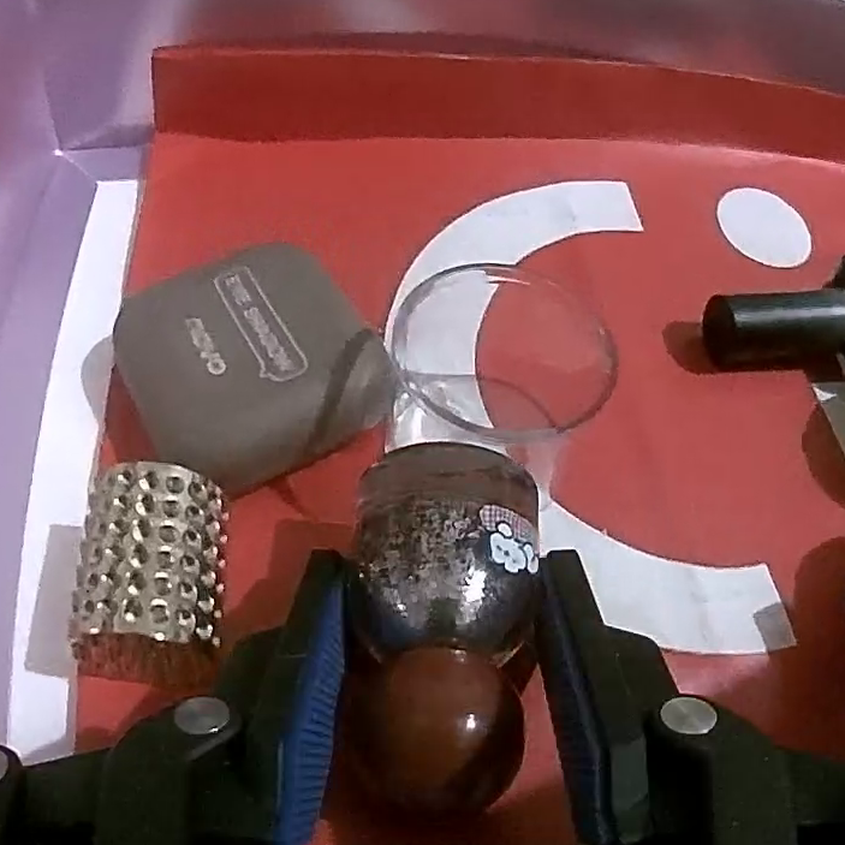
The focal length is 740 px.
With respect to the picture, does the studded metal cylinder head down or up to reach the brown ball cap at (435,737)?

down

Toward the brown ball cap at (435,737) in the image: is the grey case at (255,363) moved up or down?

down

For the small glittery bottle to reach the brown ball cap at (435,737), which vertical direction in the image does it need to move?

down

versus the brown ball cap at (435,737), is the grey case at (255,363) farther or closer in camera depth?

farther

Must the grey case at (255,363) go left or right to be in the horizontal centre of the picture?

right

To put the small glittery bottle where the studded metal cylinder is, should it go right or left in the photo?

left

